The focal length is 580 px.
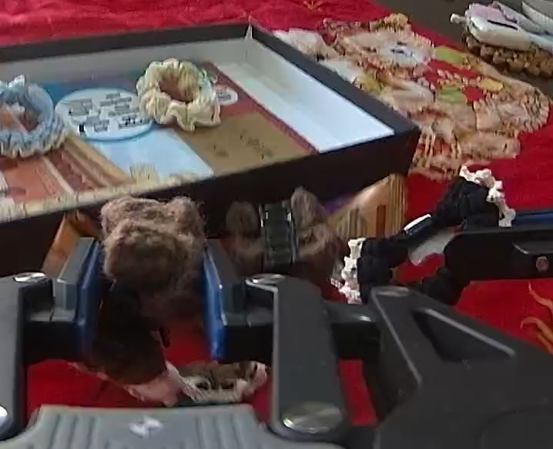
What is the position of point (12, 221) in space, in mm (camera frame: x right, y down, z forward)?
(-114, 1, 233)

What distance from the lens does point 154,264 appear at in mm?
132

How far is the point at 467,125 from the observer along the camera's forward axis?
1.629 feet

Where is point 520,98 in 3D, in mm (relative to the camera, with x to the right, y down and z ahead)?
(264, -119, 562)

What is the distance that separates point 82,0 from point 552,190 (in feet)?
1.764

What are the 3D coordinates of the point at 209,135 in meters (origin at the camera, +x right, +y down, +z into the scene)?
(-0.047, -0.062, 0.394)

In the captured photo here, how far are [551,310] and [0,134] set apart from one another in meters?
0.348

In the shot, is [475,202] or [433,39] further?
[433,39]

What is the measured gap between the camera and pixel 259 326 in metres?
0.100

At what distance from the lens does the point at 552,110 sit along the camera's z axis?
55.0 centimetres

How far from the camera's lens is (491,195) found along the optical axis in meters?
0.213

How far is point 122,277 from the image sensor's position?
0.432 ft

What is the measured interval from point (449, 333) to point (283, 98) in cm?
38.4

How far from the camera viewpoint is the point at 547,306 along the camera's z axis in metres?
0.310

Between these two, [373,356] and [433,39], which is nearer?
[373,356]

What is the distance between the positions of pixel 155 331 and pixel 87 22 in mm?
489

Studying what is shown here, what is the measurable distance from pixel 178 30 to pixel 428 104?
0.239 meters

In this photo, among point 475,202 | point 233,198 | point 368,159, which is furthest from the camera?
point 368,159

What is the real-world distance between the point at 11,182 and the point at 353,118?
248mm

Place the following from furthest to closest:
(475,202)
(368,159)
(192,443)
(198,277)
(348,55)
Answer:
(348,55)
(368,159)
(475,202)
(198,277)
(192,443)

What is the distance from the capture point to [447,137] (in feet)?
1.515

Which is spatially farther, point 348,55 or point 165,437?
point 348,55

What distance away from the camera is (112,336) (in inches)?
5.37
